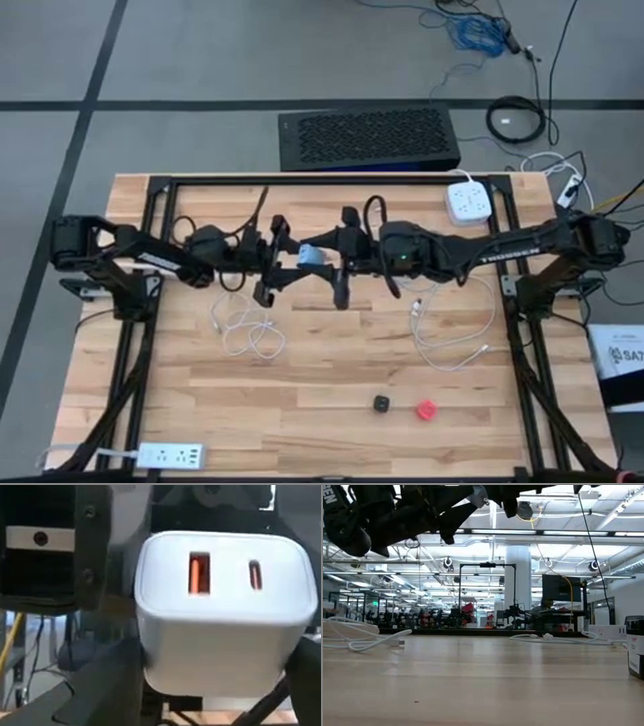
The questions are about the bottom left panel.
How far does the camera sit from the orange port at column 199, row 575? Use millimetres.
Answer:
Approximately 90 mm
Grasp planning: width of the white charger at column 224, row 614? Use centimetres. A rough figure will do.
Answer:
Approximately 4 cm
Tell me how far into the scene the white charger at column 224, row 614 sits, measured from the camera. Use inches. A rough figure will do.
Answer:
Approximately 3 in
